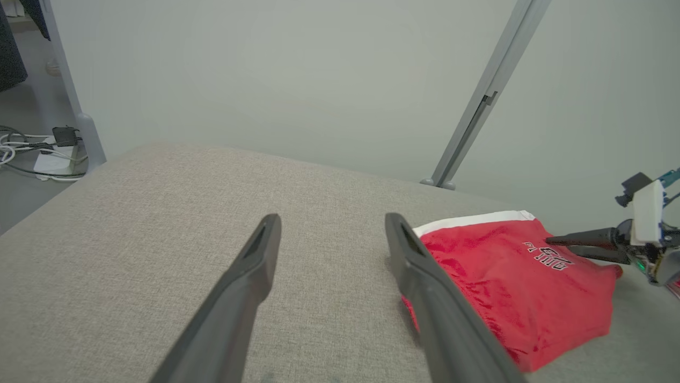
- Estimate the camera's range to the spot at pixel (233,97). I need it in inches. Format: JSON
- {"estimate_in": 24.0}
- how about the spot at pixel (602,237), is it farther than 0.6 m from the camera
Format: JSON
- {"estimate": false}
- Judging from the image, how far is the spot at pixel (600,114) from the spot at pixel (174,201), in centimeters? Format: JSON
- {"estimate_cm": 92.9}
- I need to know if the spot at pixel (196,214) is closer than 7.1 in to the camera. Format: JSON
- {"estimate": false}
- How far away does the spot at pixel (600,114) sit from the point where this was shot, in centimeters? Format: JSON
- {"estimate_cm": 63.3}
